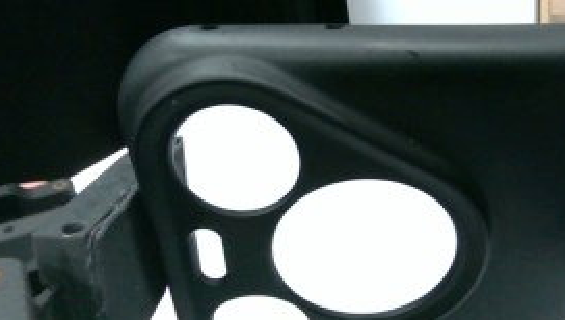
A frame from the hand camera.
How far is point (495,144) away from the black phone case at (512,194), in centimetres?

1.0 centimetres

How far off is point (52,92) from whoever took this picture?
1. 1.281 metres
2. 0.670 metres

1. 1.281 metres

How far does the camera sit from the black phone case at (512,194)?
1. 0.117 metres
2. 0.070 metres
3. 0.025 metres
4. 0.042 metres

2. 0.070 metres

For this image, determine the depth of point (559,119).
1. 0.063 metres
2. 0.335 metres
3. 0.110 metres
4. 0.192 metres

1. 0.063 metres

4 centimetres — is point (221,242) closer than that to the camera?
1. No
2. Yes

1. No

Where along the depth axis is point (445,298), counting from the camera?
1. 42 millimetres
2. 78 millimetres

2. 78 millimetres

